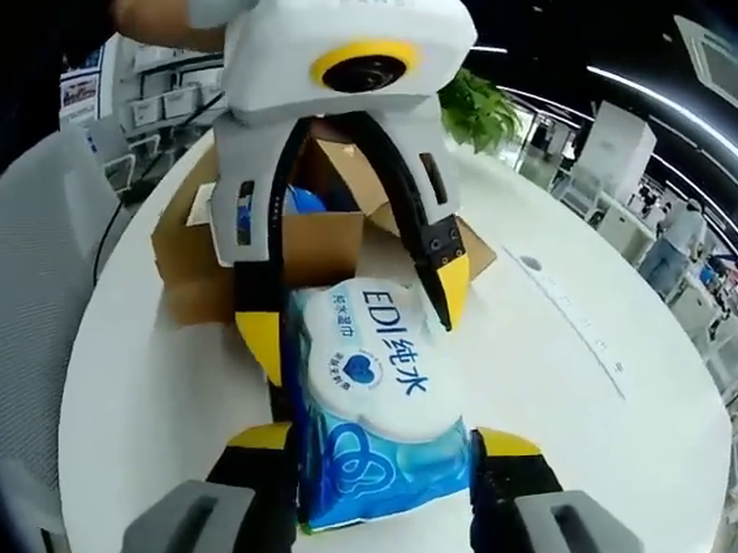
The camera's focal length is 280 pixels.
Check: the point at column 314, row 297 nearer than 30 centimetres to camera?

yes

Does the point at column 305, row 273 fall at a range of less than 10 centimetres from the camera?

no

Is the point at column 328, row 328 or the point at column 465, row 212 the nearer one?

the point at column 328, row 328

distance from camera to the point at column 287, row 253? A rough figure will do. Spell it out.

nineteen centimetres

